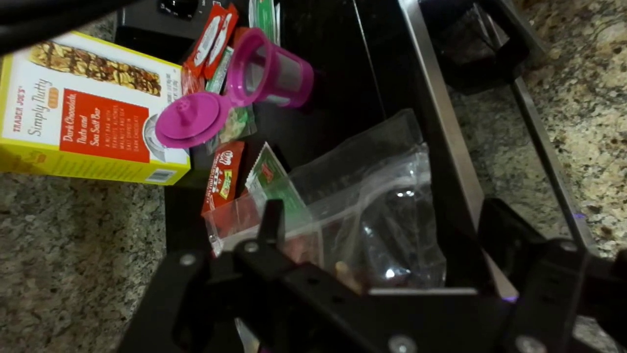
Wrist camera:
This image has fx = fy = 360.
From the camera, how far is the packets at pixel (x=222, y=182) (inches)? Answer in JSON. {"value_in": 13}
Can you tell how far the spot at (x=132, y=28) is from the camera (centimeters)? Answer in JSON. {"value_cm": 45}
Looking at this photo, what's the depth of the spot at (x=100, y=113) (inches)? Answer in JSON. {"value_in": 13}
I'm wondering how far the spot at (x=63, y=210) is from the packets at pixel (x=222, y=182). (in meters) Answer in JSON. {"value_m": 0.23}
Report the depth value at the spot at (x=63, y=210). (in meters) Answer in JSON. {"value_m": 0.42}
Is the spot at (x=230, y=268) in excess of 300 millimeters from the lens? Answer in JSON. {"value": false}
